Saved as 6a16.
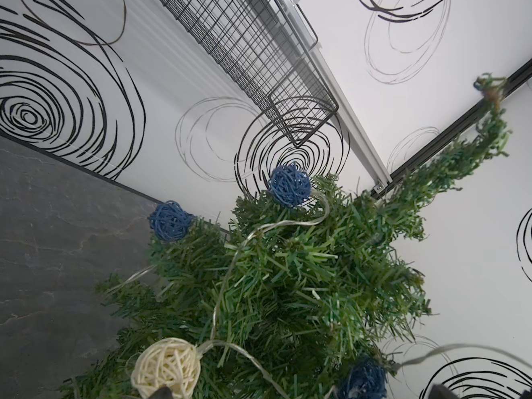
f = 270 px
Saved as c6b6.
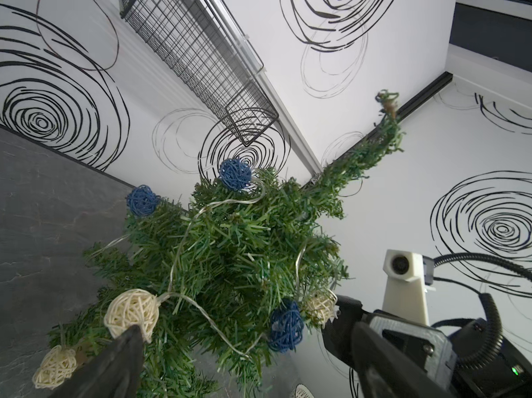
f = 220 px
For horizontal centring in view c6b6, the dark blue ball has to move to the right.
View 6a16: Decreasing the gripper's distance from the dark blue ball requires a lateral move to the right.
